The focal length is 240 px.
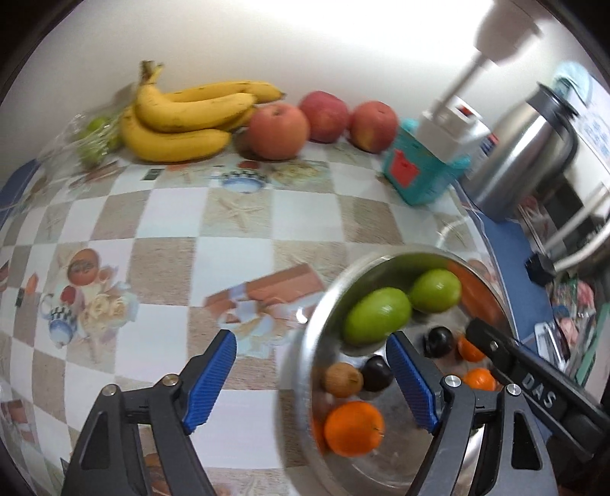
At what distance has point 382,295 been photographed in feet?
0.53

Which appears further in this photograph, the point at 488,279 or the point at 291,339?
the point at 488,279

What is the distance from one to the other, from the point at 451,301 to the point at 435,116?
165 millimetres

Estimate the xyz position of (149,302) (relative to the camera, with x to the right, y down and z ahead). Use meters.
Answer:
(-0.126, 0.027, 0.153)

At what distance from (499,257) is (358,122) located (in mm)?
282

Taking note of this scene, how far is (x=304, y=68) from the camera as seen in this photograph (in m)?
0.25

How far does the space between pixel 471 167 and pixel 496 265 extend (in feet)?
0.58

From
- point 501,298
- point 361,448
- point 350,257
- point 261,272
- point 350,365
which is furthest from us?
point 501,298

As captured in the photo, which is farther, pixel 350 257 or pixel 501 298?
pixel 501 298

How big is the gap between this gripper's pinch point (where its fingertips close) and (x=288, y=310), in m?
0.05

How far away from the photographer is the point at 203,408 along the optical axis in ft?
0.22

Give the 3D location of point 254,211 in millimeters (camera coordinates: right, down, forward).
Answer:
(-50, -53, 209)

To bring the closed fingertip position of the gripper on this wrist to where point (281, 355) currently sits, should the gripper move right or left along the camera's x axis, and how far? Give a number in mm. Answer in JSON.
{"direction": "left", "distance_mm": 20}

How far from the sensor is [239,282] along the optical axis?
17.6 cm

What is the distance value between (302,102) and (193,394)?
328mm

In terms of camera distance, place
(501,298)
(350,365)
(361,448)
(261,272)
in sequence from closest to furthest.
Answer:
(361,448) < (350,365) < (261,272) < (501,298)

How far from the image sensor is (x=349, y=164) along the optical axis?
10.83 inches

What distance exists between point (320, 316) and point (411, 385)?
0.08 m

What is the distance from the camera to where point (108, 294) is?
0.479 feet

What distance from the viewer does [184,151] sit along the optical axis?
211 millimetres

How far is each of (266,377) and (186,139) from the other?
0.25 m

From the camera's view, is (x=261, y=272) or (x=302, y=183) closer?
(x=261, y=272)

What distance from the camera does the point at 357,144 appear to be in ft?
0.96

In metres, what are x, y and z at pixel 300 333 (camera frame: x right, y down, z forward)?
(-0.006, 0.048, 0.168)

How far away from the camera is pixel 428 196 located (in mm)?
251

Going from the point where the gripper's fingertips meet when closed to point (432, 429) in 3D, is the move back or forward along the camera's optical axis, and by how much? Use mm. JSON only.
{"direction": "back", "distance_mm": 75}

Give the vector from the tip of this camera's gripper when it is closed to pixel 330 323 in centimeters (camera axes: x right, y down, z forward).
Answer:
(1.5, 0.2, 2.2)
